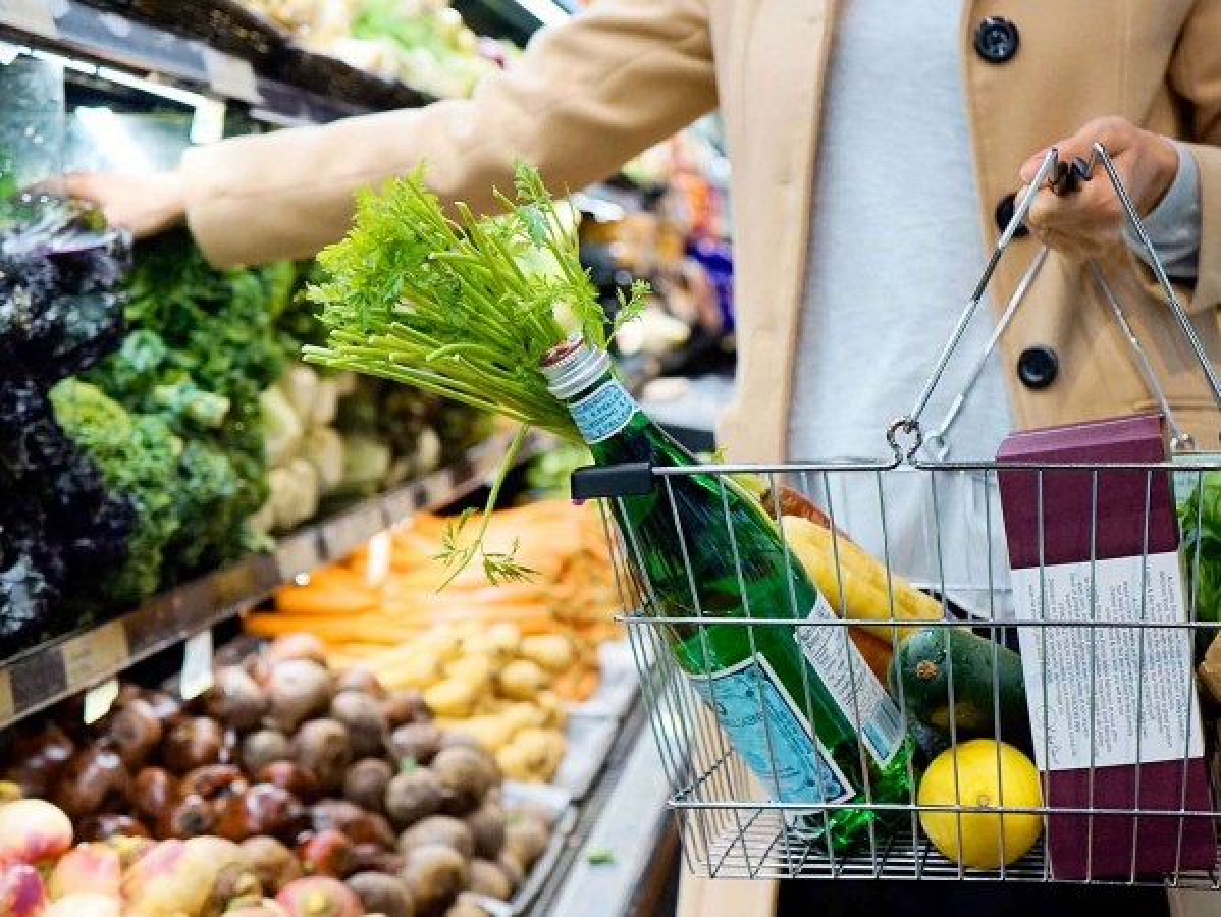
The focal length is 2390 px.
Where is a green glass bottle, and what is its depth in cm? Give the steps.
Position in the image: (745, 579)
Endpoints: (565, 343), (883, 836)
Span in pixels = √((883 - 565)² + (836 - 343)²) = 587 px
True span ≈ 28.6 cm
Distance = focal length × true span / span in pixels = 2390 × 28.6 / 587 = 116.4 cm
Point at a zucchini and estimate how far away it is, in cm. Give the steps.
Position in the image: (963, 685)
Endpoints: (897, 651), (1028, 720)
Span in pixels = √((1028 - 897)² + (720 - 651)²) = 148 px
True span ≈ 7.3 cm
Distance = focal length × true span / span in pixels = 2390 × 7.3 / 148 = 117.9 cm
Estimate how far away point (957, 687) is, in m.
1.172
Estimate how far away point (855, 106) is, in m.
1.625
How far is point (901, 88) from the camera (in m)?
1.614
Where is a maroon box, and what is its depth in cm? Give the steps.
Position in the image: (1103, 663)
Endpoints: (1079, 426), (1136, 875)
Span in pixels = √((1136 - 1079)² + (875 - 426)²) = 453 px
True span ≈ 21.1 cm
Distance = focal length × true span / span in pixels = 2390 × 21.1 / 453 = 111.3 cm
